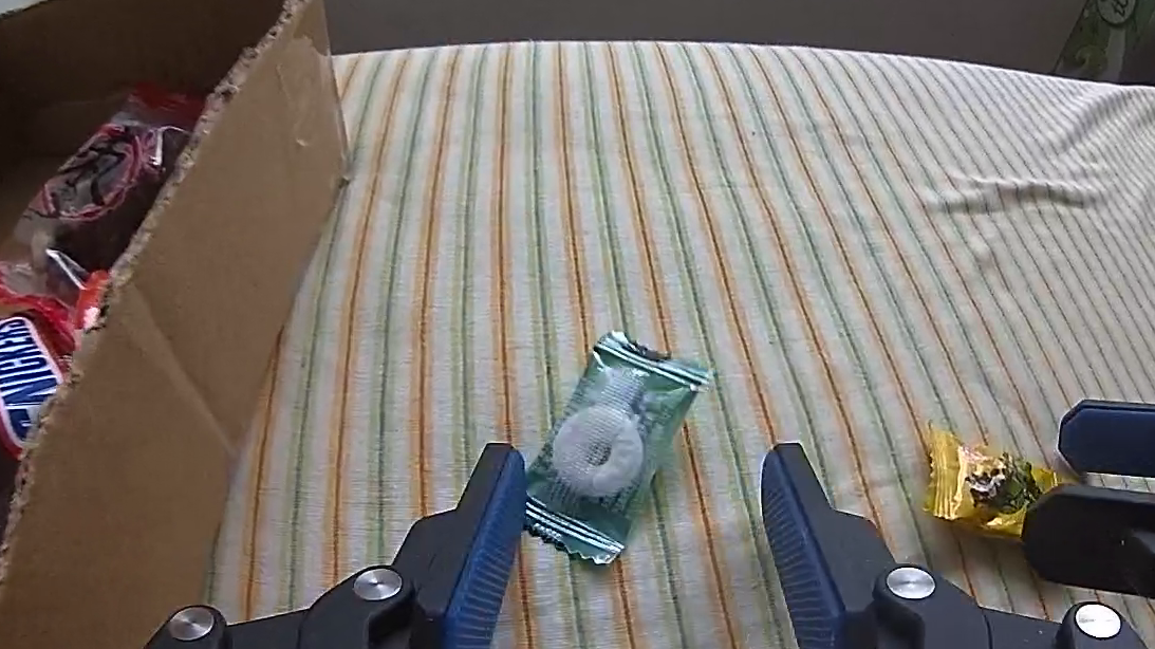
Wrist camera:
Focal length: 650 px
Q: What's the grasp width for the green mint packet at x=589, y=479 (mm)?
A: about 20 mm
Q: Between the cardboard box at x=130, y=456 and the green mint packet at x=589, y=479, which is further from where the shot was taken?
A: the green mint packet
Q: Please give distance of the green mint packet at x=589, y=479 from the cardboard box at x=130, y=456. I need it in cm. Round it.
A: about 8 cm
